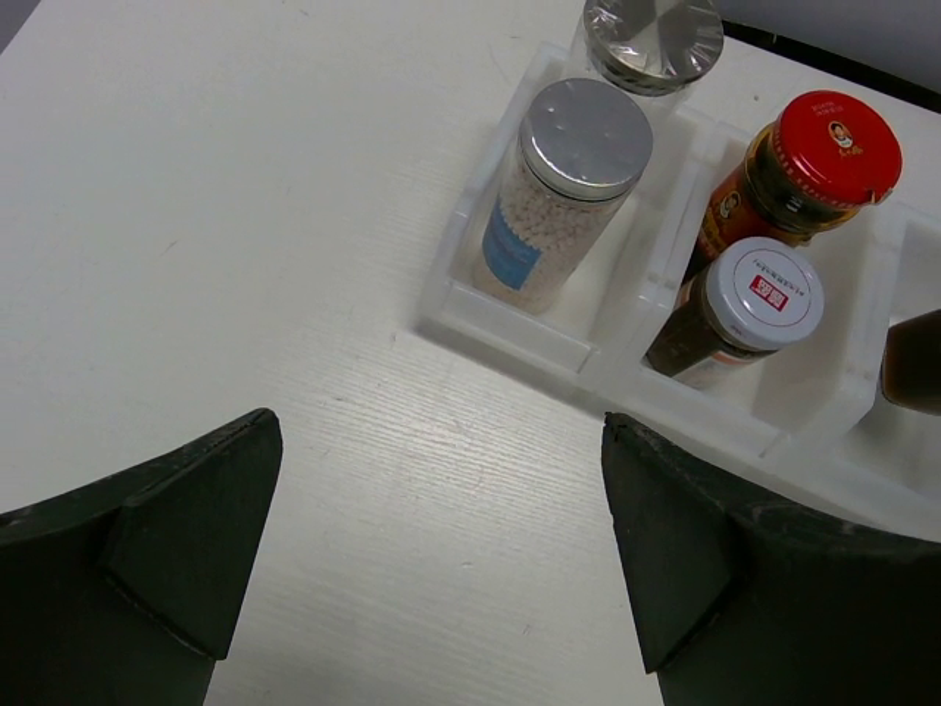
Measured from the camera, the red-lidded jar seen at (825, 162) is 10.9 in away.
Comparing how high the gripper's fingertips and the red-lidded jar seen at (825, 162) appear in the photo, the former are lower.
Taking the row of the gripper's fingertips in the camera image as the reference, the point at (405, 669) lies below it.
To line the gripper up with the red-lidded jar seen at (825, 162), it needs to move 7.2 in right.
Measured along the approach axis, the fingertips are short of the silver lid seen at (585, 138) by 5.8 in.
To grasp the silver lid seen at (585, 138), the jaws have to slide right.
